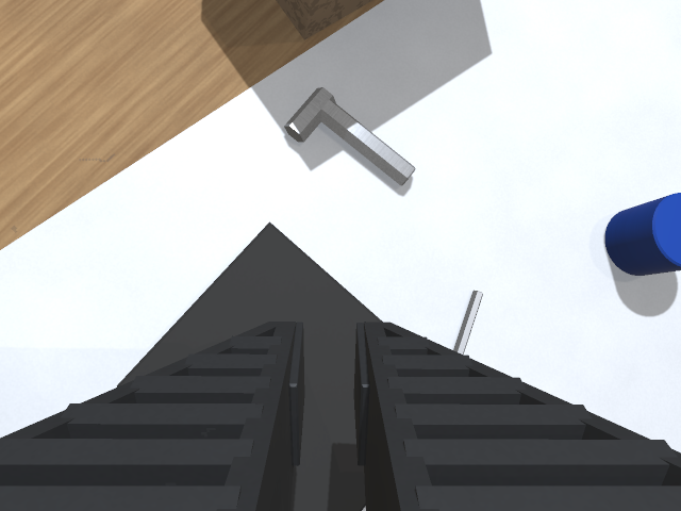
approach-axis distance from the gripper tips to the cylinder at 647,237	6.3 cm
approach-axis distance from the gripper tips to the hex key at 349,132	8.2 cm
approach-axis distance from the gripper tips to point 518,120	9.9 cm
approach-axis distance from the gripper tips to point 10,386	3.5 cm
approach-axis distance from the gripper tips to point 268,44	10.3 cm
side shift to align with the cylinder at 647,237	9.4 cm to the right
